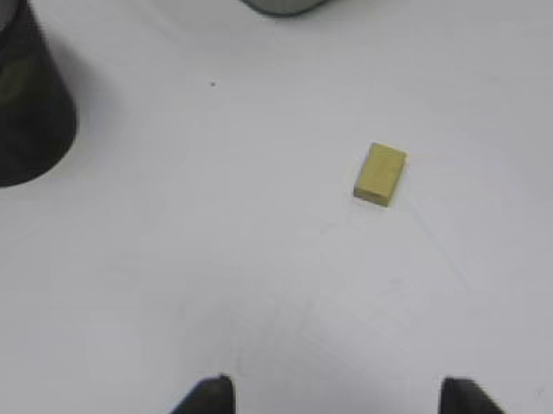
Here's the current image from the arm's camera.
true width of the yellow eraser at (378, 183)	20 mm
est. length of the yellow eraser at (378, 183)	32 mm
depth of the yellow eraser at (378, 183)	380 mm
